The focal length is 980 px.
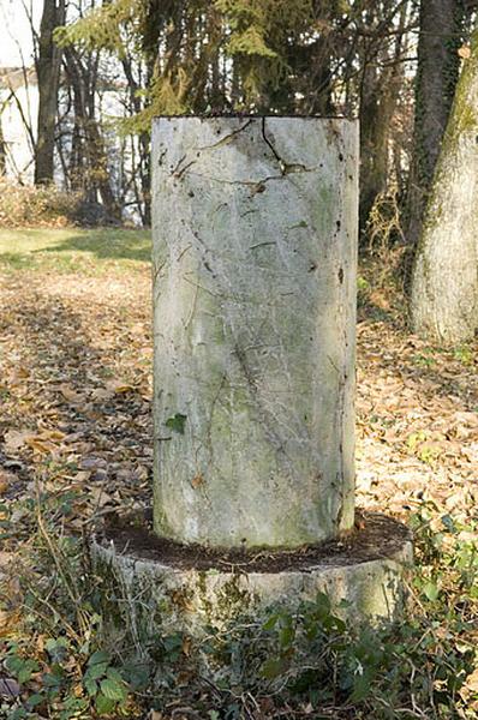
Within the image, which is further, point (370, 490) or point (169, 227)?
point (370, 490)

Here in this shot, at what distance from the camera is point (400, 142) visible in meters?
15.9

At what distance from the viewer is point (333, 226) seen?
2973 mm

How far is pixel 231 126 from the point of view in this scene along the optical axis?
2.84 meters

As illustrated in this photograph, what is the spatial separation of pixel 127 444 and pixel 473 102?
14.5 feet

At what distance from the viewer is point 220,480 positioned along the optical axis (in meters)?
2.97

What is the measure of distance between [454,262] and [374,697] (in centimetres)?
604

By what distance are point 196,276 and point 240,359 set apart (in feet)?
0.93

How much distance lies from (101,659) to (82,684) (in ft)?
0.40

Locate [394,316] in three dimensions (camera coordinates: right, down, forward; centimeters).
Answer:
(150, -42, 950)

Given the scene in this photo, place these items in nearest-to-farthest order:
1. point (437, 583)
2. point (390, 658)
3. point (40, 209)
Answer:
1. point (390, 658)
2. point (437, 583)
3. point (40, 209)

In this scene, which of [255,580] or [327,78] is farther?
[327,78]

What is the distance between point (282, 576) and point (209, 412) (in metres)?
0.53

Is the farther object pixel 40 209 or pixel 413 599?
pixel 40 209

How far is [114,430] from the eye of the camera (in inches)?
225

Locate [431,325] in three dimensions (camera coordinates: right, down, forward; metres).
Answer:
(1.66, -0.29, 8.45)

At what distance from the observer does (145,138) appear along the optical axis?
3056 centimetres

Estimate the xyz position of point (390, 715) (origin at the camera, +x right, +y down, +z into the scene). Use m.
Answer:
(0.40, 0.93, 2.57)

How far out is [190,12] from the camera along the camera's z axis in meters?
13.0

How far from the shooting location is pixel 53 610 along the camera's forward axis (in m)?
2.90

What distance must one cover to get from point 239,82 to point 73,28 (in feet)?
7.54

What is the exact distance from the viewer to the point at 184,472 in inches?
119

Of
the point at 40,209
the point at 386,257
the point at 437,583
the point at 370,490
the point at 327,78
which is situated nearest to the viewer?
the point at 437,583
